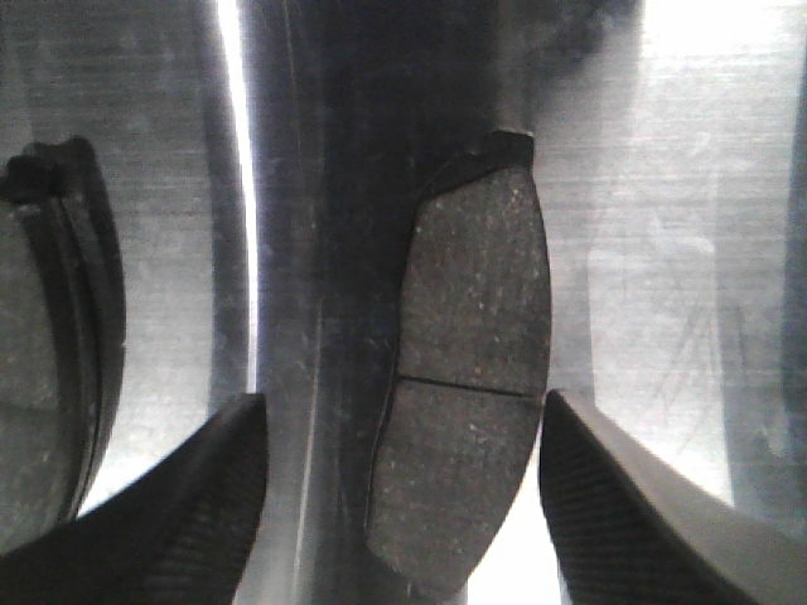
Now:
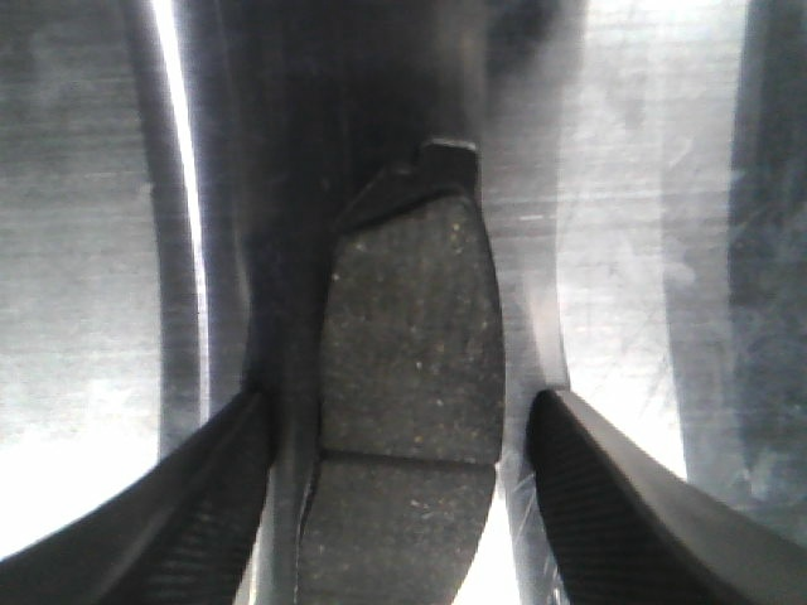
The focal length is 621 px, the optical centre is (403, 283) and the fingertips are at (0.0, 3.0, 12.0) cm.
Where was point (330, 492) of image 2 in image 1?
[403, 413]
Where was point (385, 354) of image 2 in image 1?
[454, 296]
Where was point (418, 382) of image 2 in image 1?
[479, 321]
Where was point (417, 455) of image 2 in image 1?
[476, 385]
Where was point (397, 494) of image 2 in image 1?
[459, 419]
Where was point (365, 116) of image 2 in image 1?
[444, 110]
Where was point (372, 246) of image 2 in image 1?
[448, 205]
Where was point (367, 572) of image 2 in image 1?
[430, 489]
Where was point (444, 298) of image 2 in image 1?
[504, 249]
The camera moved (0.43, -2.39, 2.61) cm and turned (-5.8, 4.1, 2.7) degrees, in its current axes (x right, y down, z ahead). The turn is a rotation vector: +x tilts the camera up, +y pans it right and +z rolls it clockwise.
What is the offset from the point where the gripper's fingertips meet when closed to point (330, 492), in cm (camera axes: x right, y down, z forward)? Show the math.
In image 1: (403, 413)
Lens distortion: small
With the camera's turn undone = (403, 413) rotated by (5.8, -4.1, -2.7) degrees = (363, 350)
Shift in y = 350 - 492 = -142 px
Pixels from centre = 350 - 283 = 67 px
Depth = (focal length · move down - pixels from centre · move ahead) / shift = (621 · (-2.39) - 67 · 2.61) / (-142) = (-1484.19 - 174.87) / (-142) = -1659.06 / (-142) = 11.7 cm
Right of the camera = (x - centre x) · depth / focal length = (330 - 403) · 11.7 / 621 = -1.4 cm
Down from the camera = (y - centre y) · depth / focal length = (492 - 283) · 11.7 / 621 = 3.9 cm
From the fingertips = (right, down, depth) - fingertips = (-1.4, 3.9, 11.7) - (0.0, 3.0, 12.0) = (-1.4, 0.9, -0.3) cm
Would the fingertips close on that exact spot? yes
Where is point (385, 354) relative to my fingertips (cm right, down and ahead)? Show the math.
In image 1: (454, 296)
Lens distortion: small
With the camera's turn undone = (454, 296) rotated by (5.8, -4.1, -2.7) degrees = (409, 232)
Shift in y = 232 - 354 = -122 px
Pixels from centre = 232 - 283 = -51 px
Depth = (focal length · move down - pixels from centre · move ahead) / shift = (621 · (-2.39) - (-51) · 2.61) / (-122) = (-1484.19 - (-133.11)) / (-122) = -1351.08 / (-122) = 11.1 cm
Right of the camera = (x - centre x) · depth / focal length = (385 - 403) · 11.1 / 621 = -0.3 cm
Down from the camera = (y - centre y) · depth / focal length = (354 - 283) · 11.1 / 621 = 1.3 cm
From the fingertips = (right, down, depth) - fingertips = (-0.3, 1.3, 11.1) - (0.0, 3.0, 12.0) = (-0.3, -1.7, -0.9) cm
Would the fingertips close on that exact spot? no
